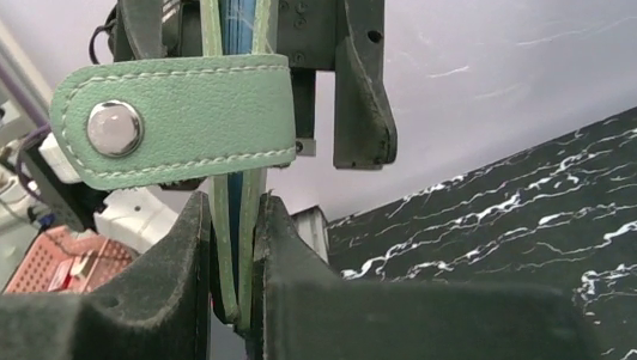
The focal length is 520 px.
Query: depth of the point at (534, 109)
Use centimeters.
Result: approximately 81.3 cm
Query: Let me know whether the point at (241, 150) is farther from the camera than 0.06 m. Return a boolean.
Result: true
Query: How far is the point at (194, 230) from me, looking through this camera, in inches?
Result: approximately 4.4 in
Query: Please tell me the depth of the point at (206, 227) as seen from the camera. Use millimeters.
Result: approximately 119 mm
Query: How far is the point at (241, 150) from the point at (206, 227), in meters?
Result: approximately 0.029 m
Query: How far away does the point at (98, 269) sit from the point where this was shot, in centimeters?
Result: approximately 87.7 cm
